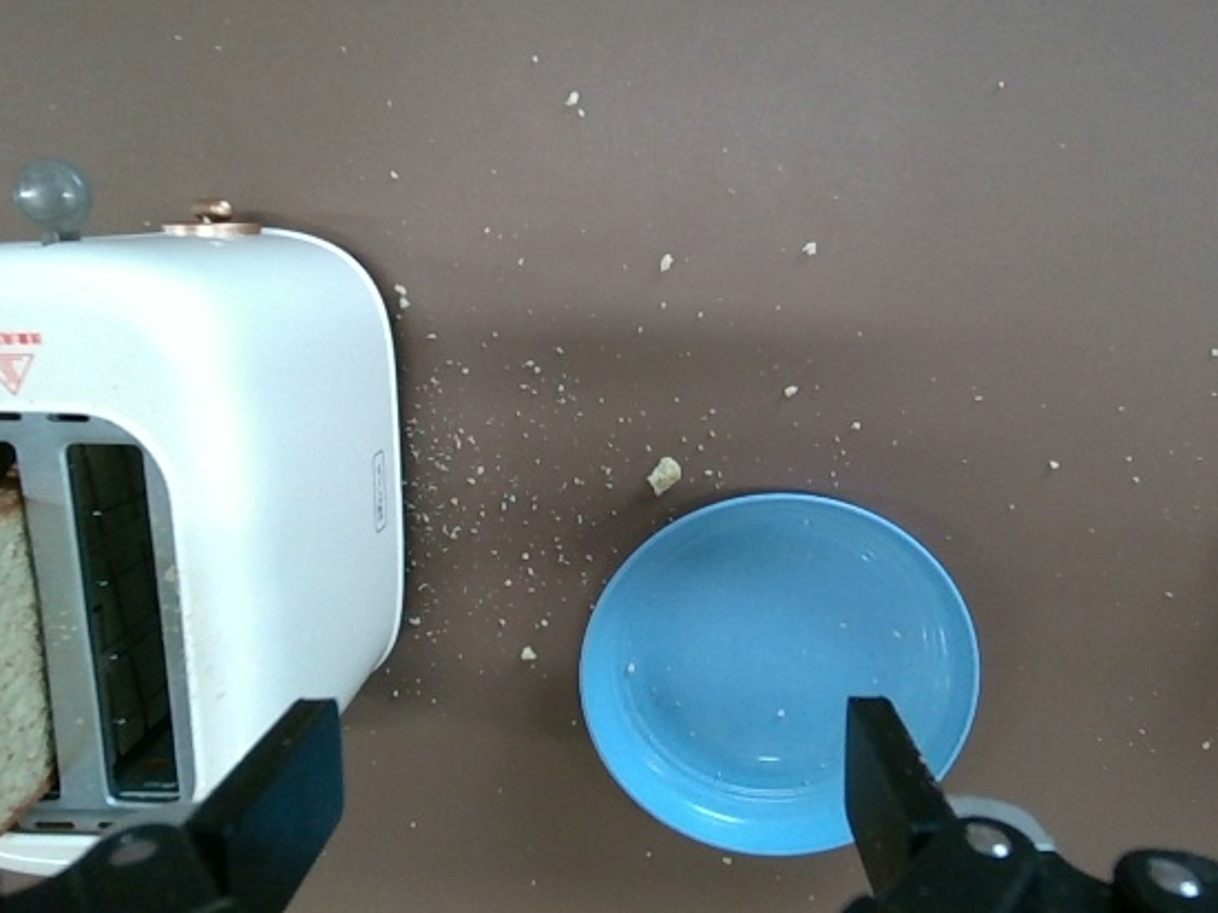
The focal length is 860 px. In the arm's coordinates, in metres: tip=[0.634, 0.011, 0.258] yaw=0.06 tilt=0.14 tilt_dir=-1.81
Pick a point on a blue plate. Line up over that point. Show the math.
Blue plate: pixel (768, 609)
Going straight down, the gripper lands at: (651, 400)
Gap right in the picture ≈ 0.058 m
Gap up in the picture ≈ -0.109 m
Picture right, in the arm's axes = (cos(yaw), sin(yaw)) = (cos(0.06), sin(0.06)) = (0.998, 0.060)
Picture up, in the arm's axes = (-sin(yaw), cos(yaw)) = (-0.060, 0.998)
Move = gap right × picture right + gap up × picture up = 0.058 × (0.998, 0.060) + (-0.109) × (-0.060, 0.998) = (0.064, -0.105) m
Goal = tip + move = (0.634, 0.011) + (0.064, -0.105) = (0.698, -0.094) m
Distance to move = √(0.064² + (-0.105)²) = 0.123 m
Lined up to begin with (within 0.02 m)? 0.123 ≥ 0.02, so no
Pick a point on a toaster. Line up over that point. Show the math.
Toaster: pixel (184, 383)
Going straight down, the gripper lands at: (651, 400)
Gap right in the picture ≈ -0.137 m
Gap up in the picture ≈ 0.044 m
Picture right, in the arm's axes = (cos(yaw), sin(yaw)) = (cos(0.06), sin(0.06)) = (0.998, 0.060)
Picture up, in the arm's axes = (-sin(yaw), cos(yaw)) = (-0.060, 0.998)
Move = gap right × picture right + gap up × picture up = -0.137 × (0.998, 0.060) + 0.044 × (-0.060, 0.998) = (-0.139, 0.036) m
Goal = tip + move = (0.634, 0.011) + (-0.139, 0.036) = (0.495, 0.047) m
Distance to move = √((-0.139)² + 0.036²) = 0.144 m
Lined up to begin with (within 0.02 m)? 0.144 ≥ 0.02, so no
